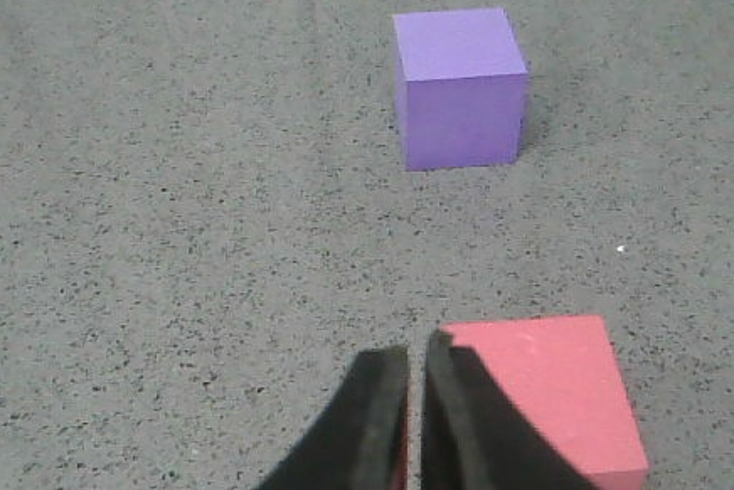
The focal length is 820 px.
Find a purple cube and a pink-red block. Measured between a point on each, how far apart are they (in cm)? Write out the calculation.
Purple cube: at (463, 74), depth ≈ 40.5 cm
Pink-red block: at (553, 364), depth ≈ 28.6 cm
Gap across the image ≈ 12.2 cm
Depth gap = 40.5 - 28.6 = 11.9 cm
Straight-line distance = √(gap across the image² + depth gap²) = √(12.2² + 11.9²) = 17.0 cm
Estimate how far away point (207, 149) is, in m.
0.456
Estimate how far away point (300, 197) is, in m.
0.429
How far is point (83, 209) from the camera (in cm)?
42.3
